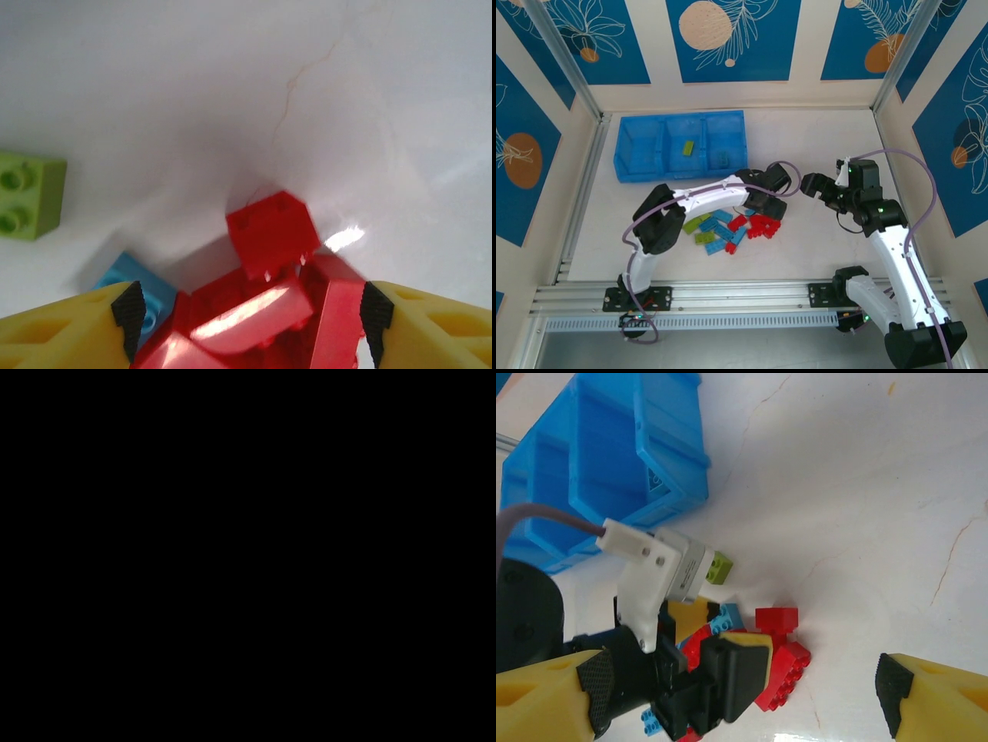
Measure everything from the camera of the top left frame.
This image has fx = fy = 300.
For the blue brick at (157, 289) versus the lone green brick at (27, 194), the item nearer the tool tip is the blue brick.
